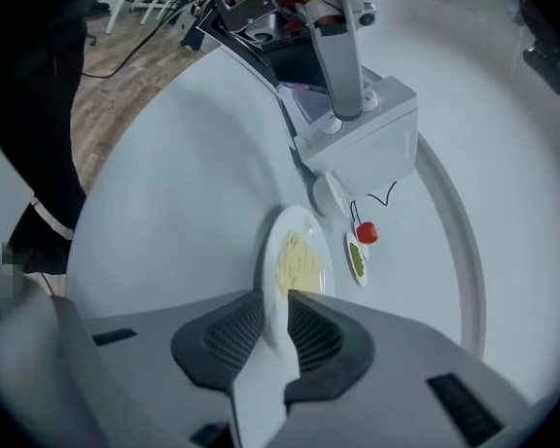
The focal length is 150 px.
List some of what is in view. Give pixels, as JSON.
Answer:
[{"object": "food", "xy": [298, 261]}]

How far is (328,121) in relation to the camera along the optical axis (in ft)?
0.733

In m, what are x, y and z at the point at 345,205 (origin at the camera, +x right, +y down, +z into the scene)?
(0.142, -0.039, 0.302)

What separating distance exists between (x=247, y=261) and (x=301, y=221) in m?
0.101

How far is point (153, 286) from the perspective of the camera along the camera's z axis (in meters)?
0.061

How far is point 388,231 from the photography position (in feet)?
3.463

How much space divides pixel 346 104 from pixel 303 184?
18.8 cm

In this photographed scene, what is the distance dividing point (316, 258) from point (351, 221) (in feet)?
1.374

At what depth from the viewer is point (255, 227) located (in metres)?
0.138

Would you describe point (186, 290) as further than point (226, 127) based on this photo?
No

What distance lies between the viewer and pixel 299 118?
0.338 meters

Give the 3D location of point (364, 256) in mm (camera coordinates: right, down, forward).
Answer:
(295, 114, 473)

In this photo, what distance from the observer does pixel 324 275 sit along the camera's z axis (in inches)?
7.86

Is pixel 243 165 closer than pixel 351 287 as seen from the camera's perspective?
Yes

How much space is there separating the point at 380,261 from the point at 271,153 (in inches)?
49.83

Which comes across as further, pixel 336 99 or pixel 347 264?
pixel 347 264

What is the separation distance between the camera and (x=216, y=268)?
9.5cm

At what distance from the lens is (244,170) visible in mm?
155
